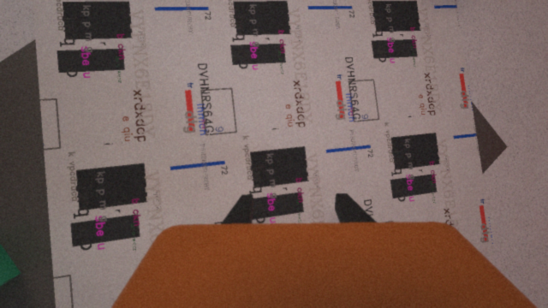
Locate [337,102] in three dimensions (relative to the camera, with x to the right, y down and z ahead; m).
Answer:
(0.045, -0.037, 0.186)

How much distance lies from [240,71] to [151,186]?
0.306ft

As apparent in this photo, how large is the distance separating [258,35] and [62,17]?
0.12 m

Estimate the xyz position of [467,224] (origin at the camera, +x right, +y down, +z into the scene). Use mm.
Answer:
(147, 53, 197)

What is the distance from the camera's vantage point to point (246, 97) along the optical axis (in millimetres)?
175

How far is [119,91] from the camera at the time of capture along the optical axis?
0.16 meters

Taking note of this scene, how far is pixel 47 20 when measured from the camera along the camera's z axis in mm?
157

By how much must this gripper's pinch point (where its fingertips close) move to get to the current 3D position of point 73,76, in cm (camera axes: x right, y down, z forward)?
(-13.3, -7.4, 0.9)

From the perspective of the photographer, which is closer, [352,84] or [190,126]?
[190,126]

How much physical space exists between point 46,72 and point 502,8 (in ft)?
1.11

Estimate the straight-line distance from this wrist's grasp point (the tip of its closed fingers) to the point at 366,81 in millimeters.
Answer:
106

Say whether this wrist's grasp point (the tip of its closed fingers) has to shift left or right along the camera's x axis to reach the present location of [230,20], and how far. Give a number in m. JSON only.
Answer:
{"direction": "left", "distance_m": 0.041}

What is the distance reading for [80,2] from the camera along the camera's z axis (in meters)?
0.16

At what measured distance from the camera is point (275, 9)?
0.18 meters

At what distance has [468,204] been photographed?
0.652 feet

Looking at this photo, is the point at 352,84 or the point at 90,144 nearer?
the point at 90,144

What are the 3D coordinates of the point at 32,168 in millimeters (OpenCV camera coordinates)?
(-140, 8, 151)

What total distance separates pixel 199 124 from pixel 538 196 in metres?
0.27

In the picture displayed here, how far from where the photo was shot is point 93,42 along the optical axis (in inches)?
6.34

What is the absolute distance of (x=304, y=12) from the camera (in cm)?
18.6

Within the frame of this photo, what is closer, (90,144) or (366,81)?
(90,144)

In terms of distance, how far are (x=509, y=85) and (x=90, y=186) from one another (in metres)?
0.32

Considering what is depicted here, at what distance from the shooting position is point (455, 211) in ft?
0.64

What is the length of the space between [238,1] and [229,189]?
128mm
